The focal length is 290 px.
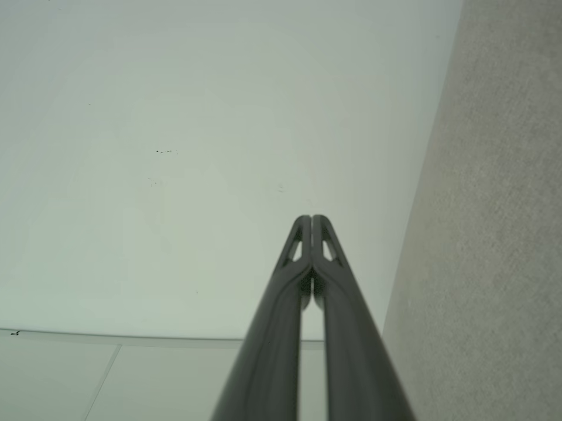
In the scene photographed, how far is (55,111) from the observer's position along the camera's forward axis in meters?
0.625

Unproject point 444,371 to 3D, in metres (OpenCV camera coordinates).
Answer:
(0.175, 0.174, 0.290)

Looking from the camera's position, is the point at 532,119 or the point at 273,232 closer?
the point at 532,119

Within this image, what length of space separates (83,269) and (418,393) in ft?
3.075

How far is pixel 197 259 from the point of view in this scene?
82.2 cm

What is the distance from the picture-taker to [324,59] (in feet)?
1.622

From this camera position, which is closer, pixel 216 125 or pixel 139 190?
pixel 216 125

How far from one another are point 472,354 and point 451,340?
42mm

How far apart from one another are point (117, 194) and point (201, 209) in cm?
20.2

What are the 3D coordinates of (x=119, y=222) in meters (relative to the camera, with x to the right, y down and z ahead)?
(-0.414, 0.030, 0.775)

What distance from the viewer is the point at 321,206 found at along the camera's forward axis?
2.210 ft

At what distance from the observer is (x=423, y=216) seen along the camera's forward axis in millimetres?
362

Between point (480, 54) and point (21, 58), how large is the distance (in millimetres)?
769

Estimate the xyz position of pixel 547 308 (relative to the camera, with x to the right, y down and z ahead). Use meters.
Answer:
(0.161, 0.060, 0.155)

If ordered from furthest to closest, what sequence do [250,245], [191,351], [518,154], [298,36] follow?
[191,351] → [250,245] → [298,36] → [518,154]

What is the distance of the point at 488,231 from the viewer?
8.36 inches

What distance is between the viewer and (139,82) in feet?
1.871

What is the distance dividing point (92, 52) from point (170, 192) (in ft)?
1.005

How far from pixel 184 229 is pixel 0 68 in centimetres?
48.7

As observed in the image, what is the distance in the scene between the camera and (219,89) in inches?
21.87

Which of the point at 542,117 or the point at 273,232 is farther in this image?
the point at 273,232

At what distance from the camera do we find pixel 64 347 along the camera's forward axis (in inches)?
36.80

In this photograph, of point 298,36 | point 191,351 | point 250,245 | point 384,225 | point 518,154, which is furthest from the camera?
point 191,351
